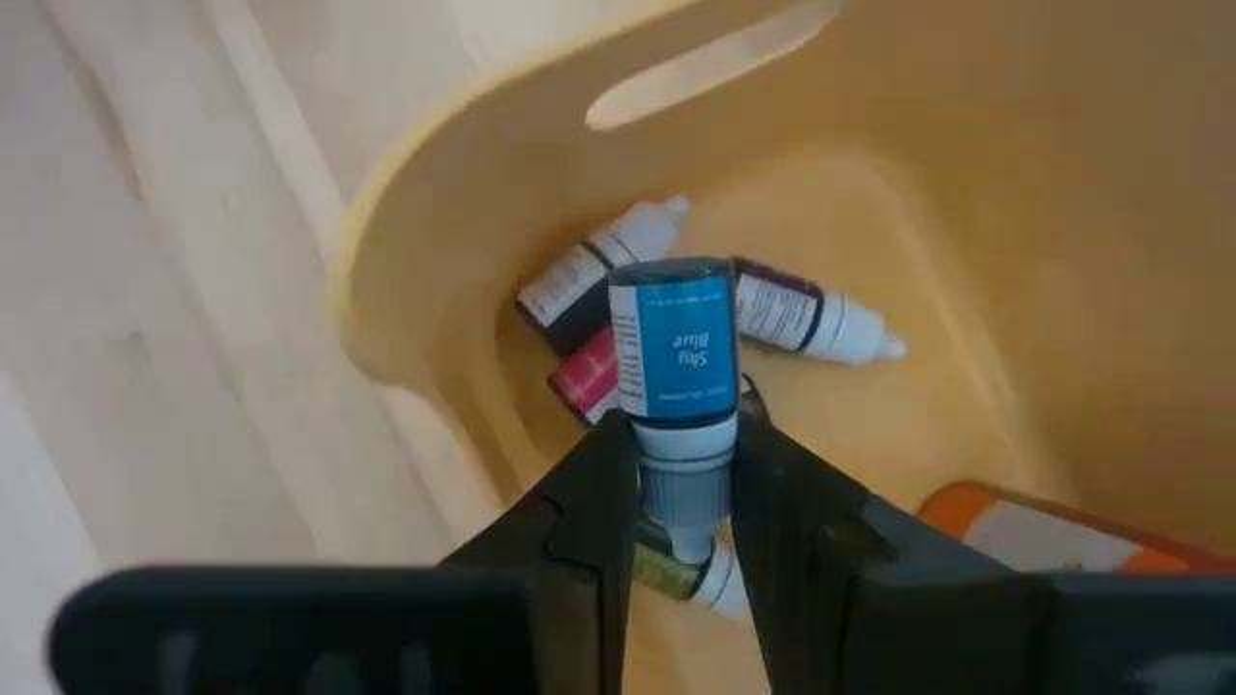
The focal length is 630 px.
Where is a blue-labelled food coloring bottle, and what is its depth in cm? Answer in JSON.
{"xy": [673, 348], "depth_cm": 9.2}
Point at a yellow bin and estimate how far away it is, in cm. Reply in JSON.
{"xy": [445, 194], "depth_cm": 10.4}
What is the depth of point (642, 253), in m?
0.15
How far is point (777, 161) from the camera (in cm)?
16.1
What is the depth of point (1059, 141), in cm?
12.7
